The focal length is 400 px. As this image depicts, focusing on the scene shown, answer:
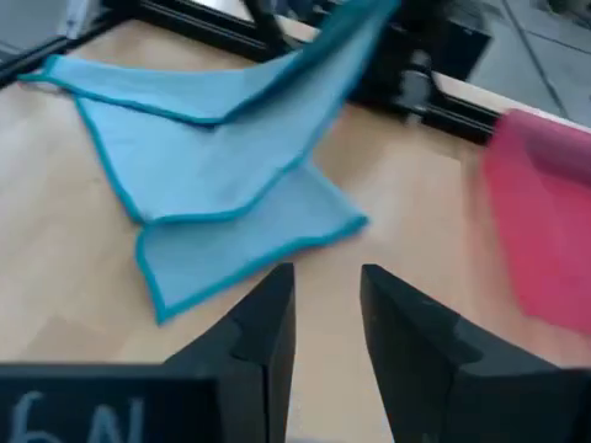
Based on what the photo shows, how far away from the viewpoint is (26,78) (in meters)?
0.388

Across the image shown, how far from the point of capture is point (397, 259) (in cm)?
35.3

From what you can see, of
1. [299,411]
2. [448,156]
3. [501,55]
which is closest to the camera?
[299,411]

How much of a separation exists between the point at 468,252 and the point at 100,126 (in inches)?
14.33

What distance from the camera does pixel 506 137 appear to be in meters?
0.454

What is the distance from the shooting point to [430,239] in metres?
0.382

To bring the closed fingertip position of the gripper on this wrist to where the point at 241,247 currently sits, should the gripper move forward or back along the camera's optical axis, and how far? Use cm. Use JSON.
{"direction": "forward", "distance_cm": 19.8}

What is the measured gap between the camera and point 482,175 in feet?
1.594

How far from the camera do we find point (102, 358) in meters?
0.231

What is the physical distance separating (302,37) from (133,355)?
0.542 metres

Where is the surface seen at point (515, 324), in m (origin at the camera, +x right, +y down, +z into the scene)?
(0.182, 0.085, 0.335)

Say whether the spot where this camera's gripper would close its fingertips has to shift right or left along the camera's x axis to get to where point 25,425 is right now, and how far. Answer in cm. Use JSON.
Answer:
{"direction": "left", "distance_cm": 3.2}

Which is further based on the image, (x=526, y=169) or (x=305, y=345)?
(x=526, y=169)

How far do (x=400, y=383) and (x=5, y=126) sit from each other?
39.7 centimetres

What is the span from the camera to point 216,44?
53.5cm

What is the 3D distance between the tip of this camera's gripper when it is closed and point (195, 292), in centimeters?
18.4

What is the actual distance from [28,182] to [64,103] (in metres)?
0.114

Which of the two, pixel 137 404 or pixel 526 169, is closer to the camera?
pixel 137 404

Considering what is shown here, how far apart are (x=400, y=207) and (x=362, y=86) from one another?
0.201 meters

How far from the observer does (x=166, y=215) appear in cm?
30.0

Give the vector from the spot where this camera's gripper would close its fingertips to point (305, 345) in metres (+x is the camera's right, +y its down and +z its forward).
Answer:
(0.000, 0.065, 0.162)

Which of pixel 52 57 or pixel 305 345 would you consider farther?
pixel 52 57

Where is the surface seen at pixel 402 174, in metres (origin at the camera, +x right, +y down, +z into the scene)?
(0.117, -0.052, 0.446)

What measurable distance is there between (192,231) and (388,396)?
0.242m

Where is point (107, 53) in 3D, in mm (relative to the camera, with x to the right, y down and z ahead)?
(-221, -197, 459)

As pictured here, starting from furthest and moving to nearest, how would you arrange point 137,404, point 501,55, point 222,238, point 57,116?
point 501,55 > point 57,116 > point 222,238 > point 137,404

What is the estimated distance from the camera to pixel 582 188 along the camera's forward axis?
1.721 ft
